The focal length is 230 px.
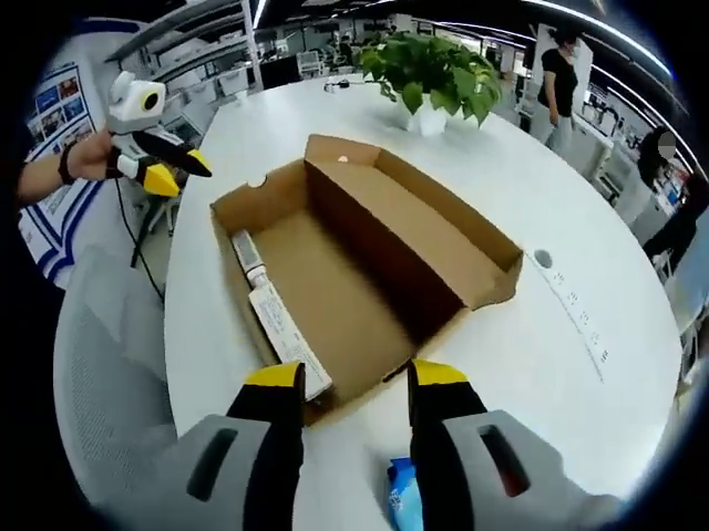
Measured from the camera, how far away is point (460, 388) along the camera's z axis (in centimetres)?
7.3

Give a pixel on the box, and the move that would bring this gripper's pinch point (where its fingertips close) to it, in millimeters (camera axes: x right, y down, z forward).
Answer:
(366, 267), offset (2, -48, 168)

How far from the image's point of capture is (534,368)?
20.2cm

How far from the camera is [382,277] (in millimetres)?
273

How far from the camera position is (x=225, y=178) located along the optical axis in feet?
1.509

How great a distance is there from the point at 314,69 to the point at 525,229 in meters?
4.956

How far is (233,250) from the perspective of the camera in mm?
286

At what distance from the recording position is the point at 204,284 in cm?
29.3

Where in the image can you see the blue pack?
(406, 498)

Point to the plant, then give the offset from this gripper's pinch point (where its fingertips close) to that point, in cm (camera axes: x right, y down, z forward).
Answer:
(437, 76), offset (16.5, -45.5, 23.7)

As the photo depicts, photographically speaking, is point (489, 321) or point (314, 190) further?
point (314, 190)

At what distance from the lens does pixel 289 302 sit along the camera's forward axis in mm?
268

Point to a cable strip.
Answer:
[575, 311]

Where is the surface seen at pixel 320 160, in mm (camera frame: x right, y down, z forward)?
(-50, -146, 315)

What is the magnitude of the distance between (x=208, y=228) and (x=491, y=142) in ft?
2.446

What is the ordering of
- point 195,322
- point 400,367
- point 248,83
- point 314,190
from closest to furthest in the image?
point 400,367 < point 195,322 < point 314,190 < point 248,83

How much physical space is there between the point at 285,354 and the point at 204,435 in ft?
0.444

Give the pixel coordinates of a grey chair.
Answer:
(99,364)

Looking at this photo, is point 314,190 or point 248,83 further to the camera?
point 248,83

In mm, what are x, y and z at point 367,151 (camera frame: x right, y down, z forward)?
(20, -188, 367)

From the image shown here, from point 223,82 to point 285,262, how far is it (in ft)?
7.054

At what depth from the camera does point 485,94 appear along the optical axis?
38.2cm
